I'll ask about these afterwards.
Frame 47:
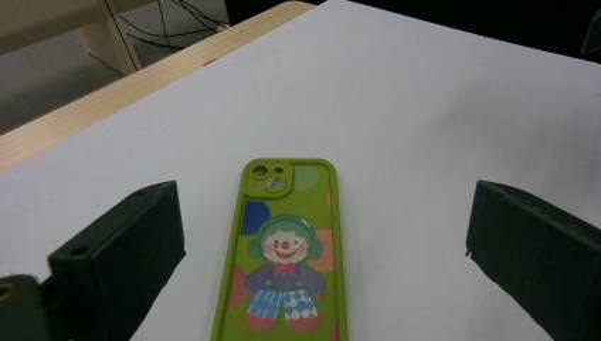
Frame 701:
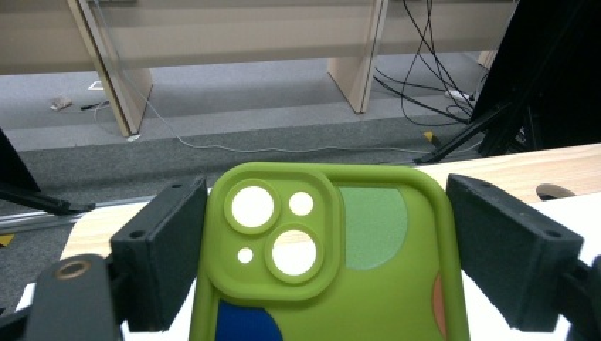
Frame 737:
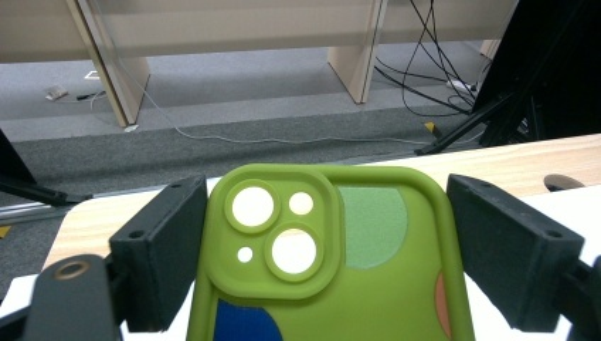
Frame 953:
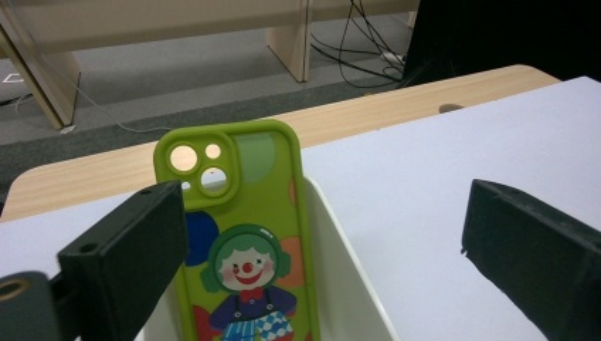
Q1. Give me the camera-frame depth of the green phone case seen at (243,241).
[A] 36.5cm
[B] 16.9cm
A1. B

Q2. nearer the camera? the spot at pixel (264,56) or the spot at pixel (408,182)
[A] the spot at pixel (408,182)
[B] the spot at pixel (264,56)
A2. A

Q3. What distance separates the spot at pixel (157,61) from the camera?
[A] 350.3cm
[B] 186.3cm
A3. B

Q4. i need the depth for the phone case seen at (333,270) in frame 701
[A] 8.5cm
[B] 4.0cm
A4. A

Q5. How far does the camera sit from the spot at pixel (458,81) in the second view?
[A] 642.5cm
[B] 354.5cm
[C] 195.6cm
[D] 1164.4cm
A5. C

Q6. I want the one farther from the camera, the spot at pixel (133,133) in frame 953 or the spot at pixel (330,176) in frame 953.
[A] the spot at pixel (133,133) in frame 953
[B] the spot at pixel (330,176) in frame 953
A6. A

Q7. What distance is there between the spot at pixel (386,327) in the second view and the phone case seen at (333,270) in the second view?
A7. 2.1cm

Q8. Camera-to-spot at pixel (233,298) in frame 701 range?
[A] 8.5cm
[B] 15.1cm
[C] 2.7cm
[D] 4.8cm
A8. A

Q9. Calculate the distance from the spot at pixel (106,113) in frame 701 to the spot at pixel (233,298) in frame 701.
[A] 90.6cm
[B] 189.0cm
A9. B

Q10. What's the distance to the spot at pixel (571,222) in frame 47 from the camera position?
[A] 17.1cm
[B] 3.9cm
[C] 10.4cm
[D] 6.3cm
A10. D

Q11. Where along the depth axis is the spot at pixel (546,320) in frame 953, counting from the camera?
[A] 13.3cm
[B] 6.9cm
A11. B

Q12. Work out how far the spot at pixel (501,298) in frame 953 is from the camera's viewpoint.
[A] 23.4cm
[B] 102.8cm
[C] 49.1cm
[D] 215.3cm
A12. A

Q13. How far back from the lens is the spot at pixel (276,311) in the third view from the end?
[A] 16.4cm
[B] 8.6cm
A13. B

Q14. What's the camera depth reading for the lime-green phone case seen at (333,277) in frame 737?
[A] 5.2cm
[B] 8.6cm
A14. B

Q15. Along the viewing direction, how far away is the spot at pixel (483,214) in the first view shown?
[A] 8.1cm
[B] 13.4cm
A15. A

